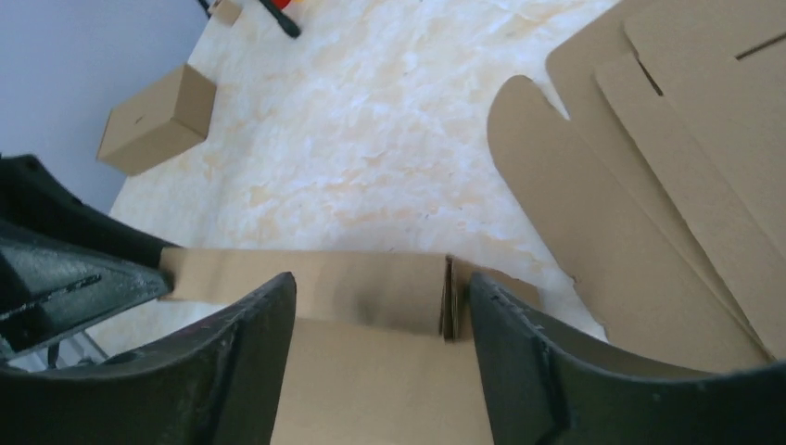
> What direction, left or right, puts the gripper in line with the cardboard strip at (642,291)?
right
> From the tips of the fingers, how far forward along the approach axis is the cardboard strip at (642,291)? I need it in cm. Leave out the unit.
3.7
